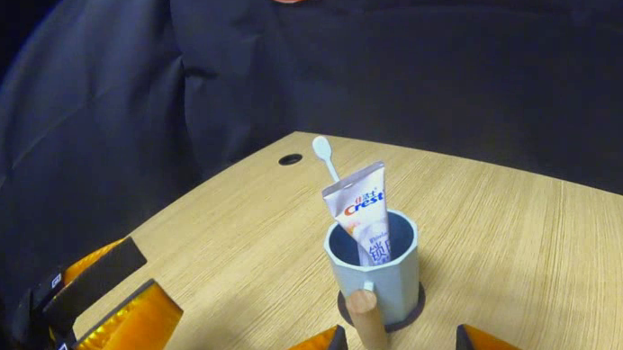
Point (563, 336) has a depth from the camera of 16.0 cm.
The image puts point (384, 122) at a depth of 60.0 cm.
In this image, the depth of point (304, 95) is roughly 71.4 cm.
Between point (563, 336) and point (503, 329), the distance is 6.5 cm.
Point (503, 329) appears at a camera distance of 19.7 cm.
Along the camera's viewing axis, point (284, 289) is 33.2 cm out.
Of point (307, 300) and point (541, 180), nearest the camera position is point (307, 300).
